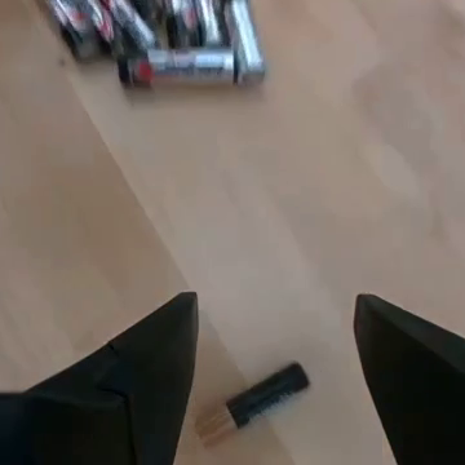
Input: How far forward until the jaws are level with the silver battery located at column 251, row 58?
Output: 91 mm
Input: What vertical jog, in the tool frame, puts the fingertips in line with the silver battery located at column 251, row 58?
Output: up 63 mm
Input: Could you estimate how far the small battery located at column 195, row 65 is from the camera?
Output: 172 mm
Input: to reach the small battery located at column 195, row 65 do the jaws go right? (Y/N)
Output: N
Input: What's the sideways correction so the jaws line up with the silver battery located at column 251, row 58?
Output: left 6 mm
